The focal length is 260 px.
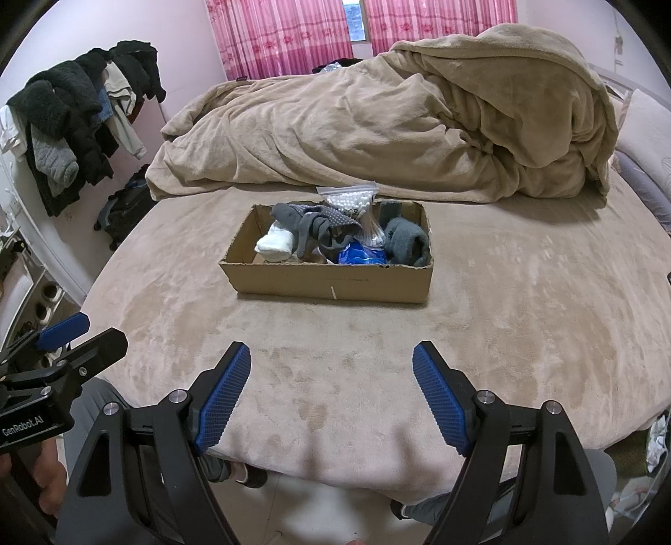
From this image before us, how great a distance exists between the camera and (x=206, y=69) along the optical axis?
1751 mm

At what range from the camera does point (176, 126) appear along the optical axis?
55.7 centimetres

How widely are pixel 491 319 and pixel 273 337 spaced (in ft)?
0.865

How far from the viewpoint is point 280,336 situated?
0.296 metres

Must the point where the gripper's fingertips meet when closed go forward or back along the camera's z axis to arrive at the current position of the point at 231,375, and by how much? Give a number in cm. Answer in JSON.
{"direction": "back", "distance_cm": 4.0}

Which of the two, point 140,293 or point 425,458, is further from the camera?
point 140,293

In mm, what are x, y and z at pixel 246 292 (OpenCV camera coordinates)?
(-116, 24, 341)

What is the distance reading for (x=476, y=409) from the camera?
66mm

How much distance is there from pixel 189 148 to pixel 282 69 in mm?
2289

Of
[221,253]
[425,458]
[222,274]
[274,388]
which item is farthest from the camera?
[221,253]

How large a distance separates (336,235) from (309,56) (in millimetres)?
2610

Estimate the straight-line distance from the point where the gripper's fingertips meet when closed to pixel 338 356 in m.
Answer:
0.152

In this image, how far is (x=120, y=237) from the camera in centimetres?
121.9

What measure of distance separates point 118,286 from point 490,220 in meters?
0.736

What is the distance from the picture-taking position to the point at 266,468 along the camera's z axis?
0.719 feet

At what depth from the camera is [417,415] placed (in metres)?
0.220

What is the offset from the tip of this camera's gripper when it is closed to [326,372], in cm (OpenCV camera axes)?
(-0.6, 6.7, 13.3)

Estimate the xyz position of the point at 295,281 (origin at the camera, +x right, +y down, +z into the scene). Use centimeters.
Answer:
(-4.2, 0.7, 29.7)

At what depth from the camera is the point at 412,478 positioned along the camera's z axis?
182 mm

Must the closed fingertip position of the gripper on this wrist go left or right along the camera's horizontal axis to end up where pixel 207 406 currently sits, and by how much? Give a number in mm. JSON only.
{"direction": "left", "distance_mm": 41}

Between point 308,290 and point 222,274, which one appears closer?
point 308,290

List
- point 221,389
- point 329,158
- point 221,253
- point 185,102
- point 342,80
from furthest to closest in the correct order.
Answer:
1. point 185,102
2. point 342,80
3. point 329,158
4. point 221,253
5. point 221,389

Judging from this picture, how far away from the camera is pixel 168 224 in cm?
52.0

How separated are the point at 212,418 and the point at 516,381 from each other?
0.950ft

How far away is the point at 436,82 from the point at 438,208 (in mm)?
256

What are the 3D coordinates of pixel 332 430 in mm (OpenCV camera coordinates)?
(1, 155, 225)

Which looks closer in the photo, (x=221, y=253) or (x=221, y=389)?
(x=221, y=389)
